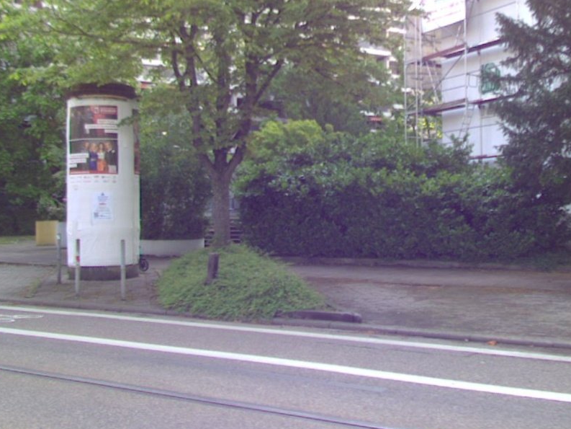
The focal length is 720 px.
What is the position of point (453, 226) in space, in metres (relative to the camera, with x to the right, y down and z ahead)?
(3.84, 0.27, 16.14)

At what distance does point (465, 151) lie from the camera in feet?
62.0

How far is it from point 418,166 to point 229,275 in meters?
7.43

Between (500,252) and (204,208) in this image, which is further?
(204,208)

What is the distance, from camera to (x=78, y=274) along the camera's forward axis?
14.7 m

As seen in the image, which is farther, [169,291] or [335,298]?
[169,291]

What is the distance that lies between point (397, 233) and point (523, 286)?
5.24 meters

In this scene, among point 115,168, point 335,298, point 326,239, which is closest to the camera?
point 335,298

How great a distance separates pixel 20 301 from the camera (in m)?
12.8

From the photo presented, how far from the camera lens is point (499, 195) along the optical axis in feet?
51.3

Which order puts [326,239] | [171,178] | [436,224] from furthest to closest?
1. [171,178]
2. [326,239]
3. [436,224]

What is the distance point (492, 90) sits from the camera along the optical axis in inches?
1001

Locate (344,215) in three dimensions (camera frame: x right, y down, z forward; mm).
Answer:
(1486, 40, 17748)

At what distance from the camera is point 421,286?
12543 mm

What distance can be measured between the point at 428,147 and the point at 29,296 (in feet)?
36.9

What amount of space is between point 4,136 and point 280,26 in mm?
26918

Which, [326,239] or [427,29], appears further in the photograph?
[326,239]

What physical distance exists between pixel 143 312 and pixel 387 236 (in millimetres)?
7818

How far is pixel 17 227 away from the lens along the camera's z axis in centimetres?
3710

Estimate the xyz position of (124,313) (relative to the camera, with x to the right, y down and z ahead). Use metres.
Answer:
(-2.35, 1.41, 10.85)

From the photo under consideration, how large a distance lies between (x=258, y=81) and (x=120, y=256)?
456 cm

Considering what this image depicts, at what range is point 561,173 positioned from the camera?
15.4 meters

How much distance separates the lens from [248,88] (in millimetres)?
14770
